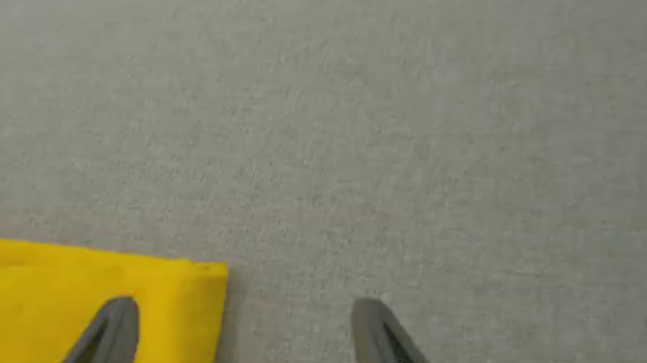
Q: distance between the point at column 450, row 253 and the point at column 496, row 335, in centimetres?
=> ~3.4 centimetres
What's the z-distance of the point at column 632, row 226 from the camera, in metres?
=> ~0.202 metres
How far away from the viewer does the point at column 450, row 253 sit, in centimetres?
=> ~20.3 centimetres
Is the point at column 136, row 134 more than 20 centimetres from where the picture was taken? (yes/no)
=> yes
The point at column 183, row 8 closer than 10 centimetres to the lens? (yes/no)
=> no
